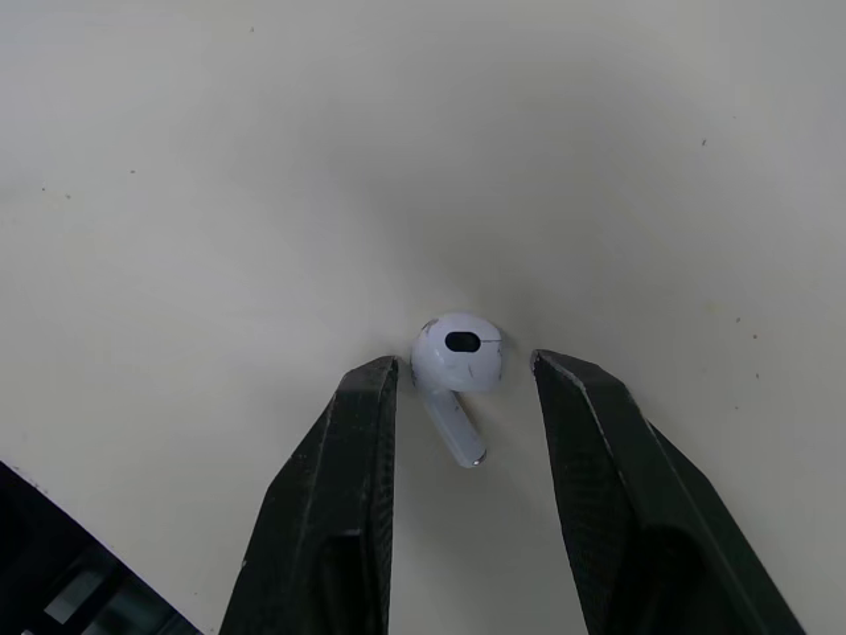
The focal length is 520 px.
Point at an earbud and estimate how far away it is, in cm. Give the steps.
Pixel: (456, 351)
Endpoints: (456, 314), (456, 459)
Size in the image = 459 - 314 = 145 px
Real size ≈ 2.9 cm
Depth = focal length × real size / size in the image = 520 × 2.9 / 145 = 10.4 cm
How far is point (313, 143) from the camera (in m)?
0.102
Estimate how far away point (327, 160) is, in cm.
10.2
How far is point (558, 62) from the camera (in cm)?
10.1
